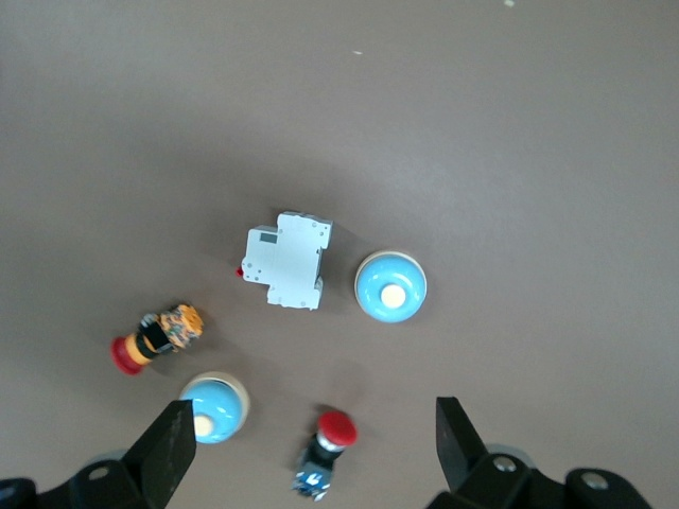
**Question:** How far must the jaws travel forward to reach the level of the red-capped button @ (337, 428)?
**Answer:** Around 19.7 centimeters to go.

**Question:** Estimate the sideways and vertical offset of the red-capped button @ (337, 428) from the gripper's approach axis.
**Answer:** Move the gripper 0.9 centimeters to the right and 12.2 centimeters down.

